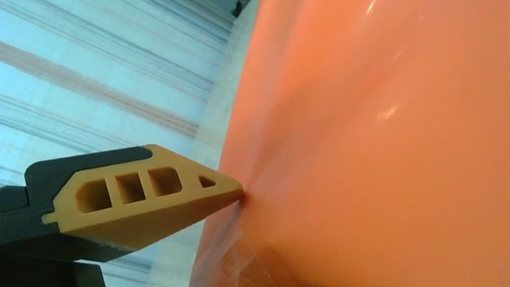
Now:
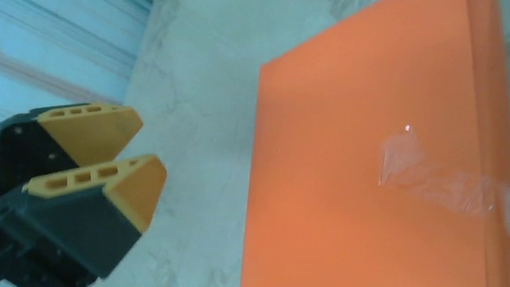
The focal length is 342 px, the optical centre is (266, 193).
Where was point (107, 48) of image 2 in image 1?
[190, 76]
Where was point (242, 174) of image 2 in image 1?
hidden
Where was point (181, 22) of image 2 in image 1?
[246, 35]
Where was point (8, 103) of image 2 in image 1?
[105, 125]
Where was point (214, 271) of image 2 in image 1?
hidden
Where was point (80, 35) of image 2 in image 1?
[168, 66]
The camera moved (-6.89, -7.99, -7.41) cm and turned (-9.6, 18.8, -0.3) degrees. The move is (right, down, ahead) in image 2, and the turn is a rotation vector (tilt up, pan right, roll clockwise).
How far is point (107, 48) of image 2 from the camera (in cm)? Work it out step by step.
Match in image 1: (190, 76)
Lens distortion: small
Corrected for the turn = (190, 76) rotated by (9.6, -18.8, 0.3) degrees = (45, -18)
Disparity in y = -18 - 48 = -66 px
Pixels from centre = -18 - 193 = -211 px
Depth = (focal length × move down - pixels from centre × move ahead) / disparity = (342 × (-7.99) - (-211) × (-7.41)) / (-66) = (-2732.58 - 1563.51) / (-66) = -4296.09 / (-66) = 65.1 cm
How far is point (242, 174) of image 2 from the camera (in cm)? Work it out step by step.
Match in image 1: hidden, so can't triangulate
Depth ≈ 36.3 cm
